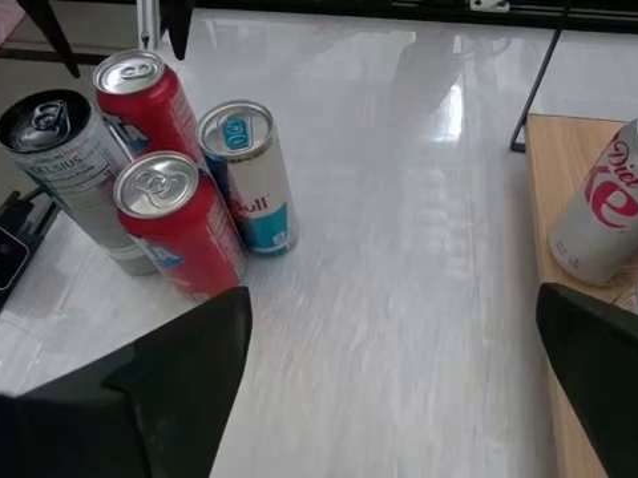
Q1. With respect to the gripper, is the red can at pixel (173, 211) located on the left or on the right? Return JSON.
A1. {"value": "left"}

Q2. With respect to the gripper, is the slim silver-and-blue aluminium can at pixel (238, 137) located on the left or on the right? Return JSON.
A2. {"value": "left"}

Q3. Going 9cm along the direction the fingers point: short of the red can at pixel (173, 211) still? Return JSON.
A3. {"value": true}

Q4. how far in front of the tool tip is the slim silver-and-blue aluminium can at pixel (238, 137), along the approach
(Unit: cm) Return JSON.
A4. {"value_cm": 18.8}

